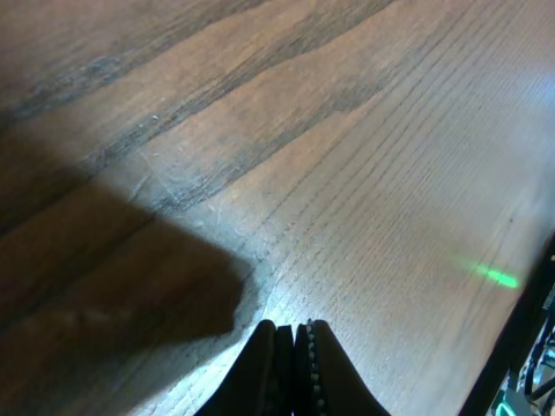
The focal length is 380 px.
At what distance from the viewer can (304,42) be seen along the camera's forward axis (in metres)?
0.08

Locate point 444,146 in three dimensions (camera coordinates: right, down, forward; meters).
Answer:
(0.067, -0.025, 0.148)

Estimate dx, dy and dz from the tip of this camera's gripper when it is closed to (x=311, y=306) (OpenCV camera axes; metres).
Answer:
(0.007, -0.003, 0.022)

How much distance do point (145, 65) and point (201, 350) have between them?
6.4cm

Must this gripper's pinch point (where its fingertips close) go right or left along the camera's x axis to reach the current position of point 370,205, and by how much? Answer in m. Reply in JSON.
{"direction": "right", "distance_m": 0.027}

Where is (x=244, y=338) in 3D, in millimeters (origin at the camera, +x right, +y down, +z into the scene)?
(-9, 35, 100)

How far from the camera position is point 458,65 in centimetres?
13.6

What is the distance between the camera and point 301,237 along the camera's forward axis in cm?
10.3

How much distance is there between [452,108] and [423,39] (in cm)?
3.7

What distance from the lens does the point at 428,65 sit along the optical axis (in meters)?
0.12

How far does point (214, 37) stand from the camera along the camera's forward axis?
0.225ft

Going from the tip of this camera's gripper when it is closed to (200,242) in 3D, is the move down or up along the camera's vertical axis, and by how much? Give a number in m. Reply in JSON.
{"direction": "up", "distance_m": 0.027}

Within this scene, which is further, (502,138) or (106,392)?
(502,138)

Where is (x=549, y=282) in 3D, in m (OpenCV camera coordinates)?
(0.325, 0.089, 0.429)

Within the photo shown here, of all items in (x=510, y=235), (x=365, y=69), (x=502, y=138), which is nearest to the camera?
(x=365, y=69)

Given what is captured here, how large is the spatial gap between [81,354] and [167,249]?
2.4 centimetres

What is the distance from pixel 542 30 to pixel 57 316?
23.0 cm

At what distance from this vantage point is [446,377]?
0.890 feet

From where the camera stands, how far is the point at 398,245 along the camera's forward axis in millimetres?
146

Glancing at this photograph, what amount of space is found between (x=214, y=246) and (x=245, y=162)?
0.02 metres

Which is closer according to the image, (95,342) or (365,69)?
(95,342)

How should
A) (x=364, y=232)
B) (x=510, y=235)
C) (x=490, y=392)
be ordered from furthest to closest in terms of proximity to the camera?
(x=490, y=392)
(x=510, y=235)
(x=364, y=232)

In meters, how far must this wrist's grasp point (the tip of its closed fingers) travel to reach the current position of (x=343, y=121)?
0.06

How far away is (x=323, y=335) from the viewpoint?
0.08 meters

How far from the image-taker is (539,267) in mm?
427
